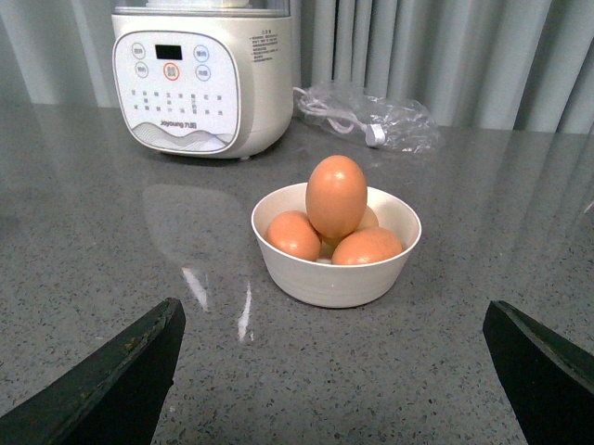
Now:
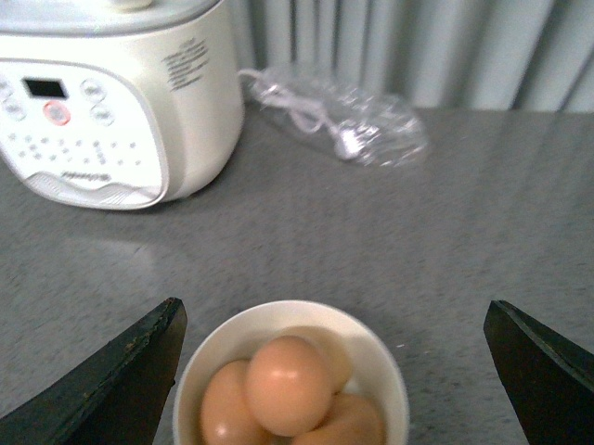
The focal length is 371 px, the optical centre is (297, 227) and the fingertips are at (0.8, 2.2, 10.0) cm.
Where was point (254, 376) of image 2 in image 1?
[310, 187]
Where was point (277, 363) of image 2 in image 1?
[329, 171]
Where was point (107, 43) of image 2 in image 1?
[216, 21]
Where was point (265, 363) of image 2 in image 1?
[319, 174]
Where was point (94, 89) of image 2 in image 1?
[202, 52]
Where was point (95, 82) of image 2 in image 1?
[204, 46]
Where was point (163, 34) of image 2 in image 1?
[252, 21]
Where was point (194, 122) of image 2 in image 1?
[262, 92]
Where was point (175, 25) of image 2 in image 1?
[260, 17]
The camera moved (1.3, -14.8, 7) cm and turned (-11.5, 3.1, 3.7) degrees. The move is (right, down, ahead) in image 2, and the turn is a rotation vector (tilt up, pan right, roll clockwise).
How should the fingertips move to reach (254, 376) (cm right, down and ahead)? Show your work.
Same point in image 1: (310, 187)
Lens distortion: small
Corrected for the turn = (310, 187) rotated by (11.5, -3.1, -3.7) degrees = (285, 109)
Parallax in y = 109 − 376 = -267 px
Pixels from centre = 109 − 227 = -118 px
Depth = (focal length × move down − pixels from centre × move ahead) ÷ parallax = (371 × (-14.8) − (-118) × 7) ÷ (-267) = (-5490.8 − (-826)) ÷ (-267) = -4664.8 ÷ (-267) = 17.5 cm
Right of the camera = (x − centre x) × depth ÷ focal length = (254 − 297) × 17.5 ÷ 371 = -2.0 cm
Down from the camera = (y − centre y) × depth ÷ focal length = (376 − 227) × 17.5 ÷ 371 = 7.0 cm
Offset = (right, down, depth) − fingertips = (-2.0, 7.0, 17.5) − (0.8, 2.2, 10.0) = (-2.8, 4.8, 7.5) cm
Between the fingers? no
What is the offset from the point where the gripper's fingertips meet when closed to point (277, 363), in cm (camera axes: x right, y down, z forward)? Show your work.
Same point in image 1: (329, 171)
Lens distortion: small
Corrected for the turn = (329, 171) rotated by (11.5, -3.1, -3.7) degrees = (304, 90)
Parallax in y = 90 − 363 = -273 px
Pixels from centre = 90 − 227 = -137 px
Depth = (focal length × move down − pixels from centre × move ahead) ÷ parallax = (371 × (-14.8) − (-137) × 7) ÷ (-273) = (-5490.8 − (-959)) ÷ (-273) = -4531.8 ÷ (-273) = 16.6 cm
Right of the camera = (x − centre x) × depth ÷ focal length = (277 − 297) × 16.6 ÷ 371 = -0.9 cm
Down from the camera = (y − centre y) × depth ÷ focal length = (363 − 227) × 16.6 ÷ 371 = 6.1 cm
Offset = (right, down, depth) − fingertips = (-0.9, 6.1, 16.6) − (0.8, 2.2, 10.0) = (-1.7, 3.9, 6.6) cm
Between the fingers? no
